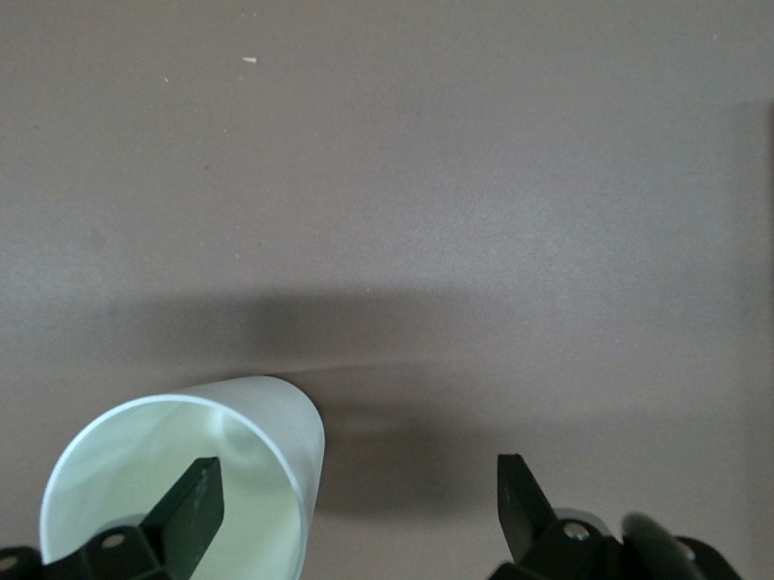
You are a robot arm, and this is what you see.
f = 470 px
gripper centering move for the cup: Left: 27 millimetres, up: 27 millimetres
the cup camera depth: 130 millimetres
